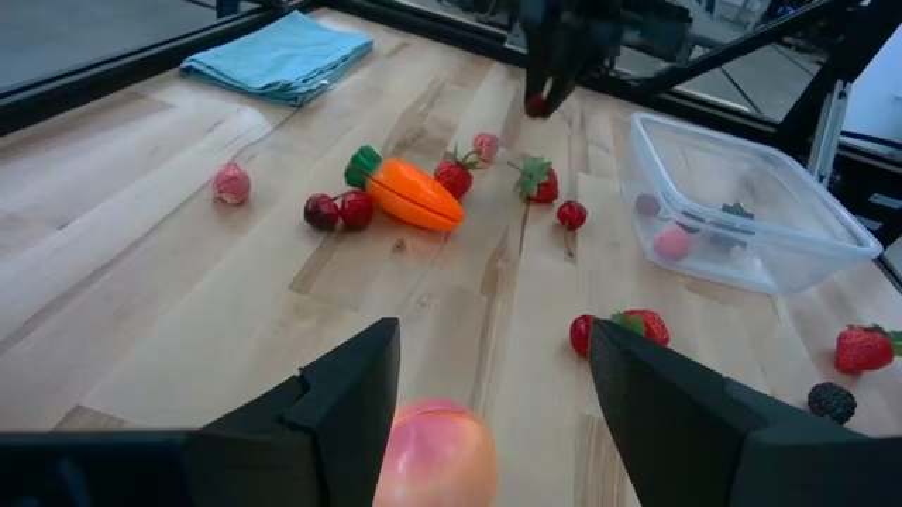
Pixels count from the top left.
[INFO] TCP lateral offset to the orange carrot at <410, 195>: 4 centimeters to the left
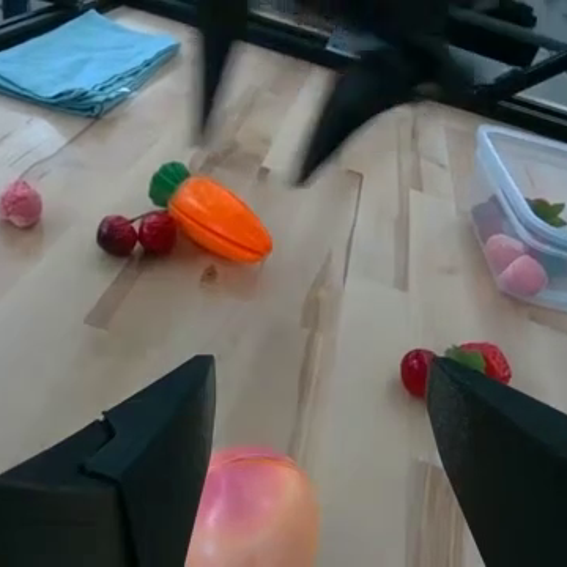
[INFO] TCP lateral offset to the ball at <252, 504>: 2 centimeters to the left
